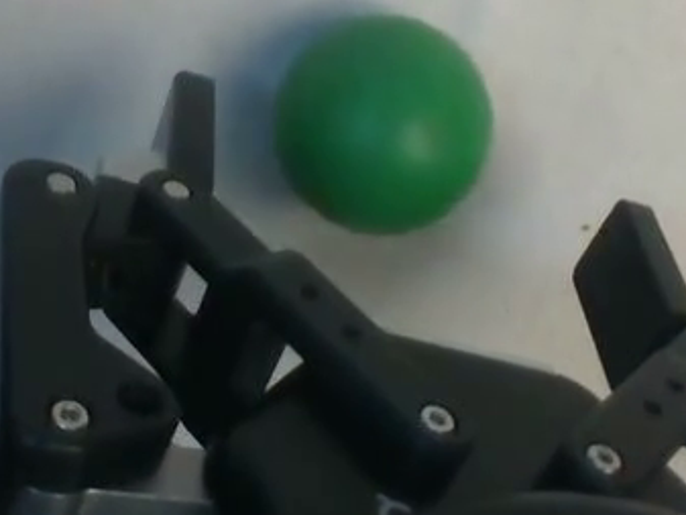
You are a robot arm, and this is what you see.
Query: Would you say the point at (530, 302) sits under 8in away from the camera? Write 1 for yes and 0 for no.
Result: 0
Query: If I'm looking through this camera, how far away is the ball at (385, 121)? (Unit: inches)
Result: 9.5in
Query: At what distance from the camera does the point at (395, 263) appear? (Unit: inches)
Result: 12.2in
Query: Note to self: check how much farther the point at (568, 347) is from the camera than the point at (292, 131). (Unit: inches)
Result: 3.1in
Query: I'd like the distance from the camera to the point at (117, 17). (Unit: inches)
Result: 10.5in
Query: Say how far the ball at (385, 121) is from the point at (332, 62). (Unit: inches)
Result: 0.7in
